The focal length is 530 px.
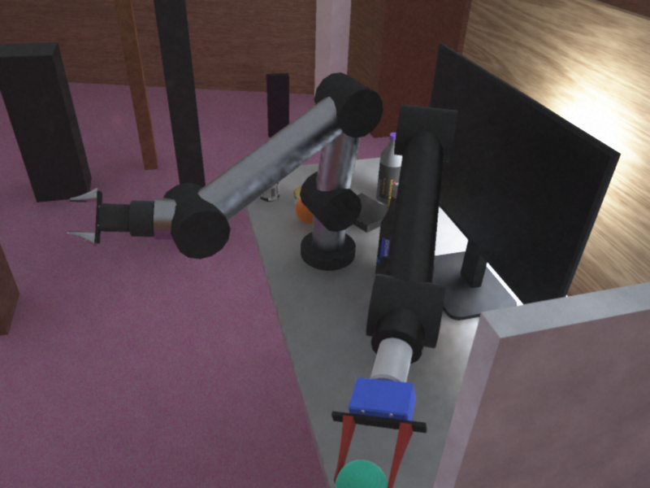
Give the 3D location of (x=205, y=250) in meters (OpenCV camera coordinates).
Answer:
(-0.220, 0.011, 0.987)

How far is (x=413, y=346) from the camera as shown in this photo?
2.294ft

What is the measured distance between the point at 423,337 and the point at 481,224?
0.487 meters

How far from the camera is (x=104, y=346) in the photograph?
216.1 cm

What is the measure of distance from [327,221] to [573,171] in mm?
525

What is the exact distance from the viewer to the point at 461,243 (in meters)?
1.385

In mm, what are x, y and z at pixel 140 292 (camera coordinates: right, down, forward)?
(-839, 220, 2434)

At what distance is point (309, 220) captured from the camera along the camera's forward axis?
1.403 metres

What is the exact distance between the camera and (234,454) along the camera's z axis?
1.787 m

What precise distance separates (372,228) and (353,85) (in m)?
0.450

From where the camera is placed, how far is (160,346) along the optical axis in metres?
2.168

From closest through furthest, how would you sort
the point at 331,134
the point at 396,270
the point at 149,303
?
the point at 396,270, the point at 331,134, the point at 149,303

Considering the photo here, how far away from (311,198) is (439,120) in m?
0.394

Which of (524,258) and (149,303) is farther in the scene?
(149,303)

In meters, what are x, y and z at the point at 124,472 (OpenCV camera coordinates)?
(-0.646, 0.735, 1.723)

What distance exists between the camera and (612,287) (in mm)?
1180

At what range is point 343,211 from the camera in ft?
3.928

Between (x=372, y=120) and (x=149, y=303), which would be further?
(x=149, y=303)

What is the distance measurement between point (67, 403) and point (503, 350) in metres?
2.012

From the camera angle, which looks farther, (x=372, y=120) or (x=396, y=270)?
(x=372, y=120)

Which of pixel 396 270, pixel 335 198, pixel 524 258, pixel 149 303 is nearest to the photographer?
pixel 396 270

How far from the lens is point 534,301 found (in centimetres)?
98.3

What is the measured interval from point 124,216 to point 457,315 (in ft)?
2.303
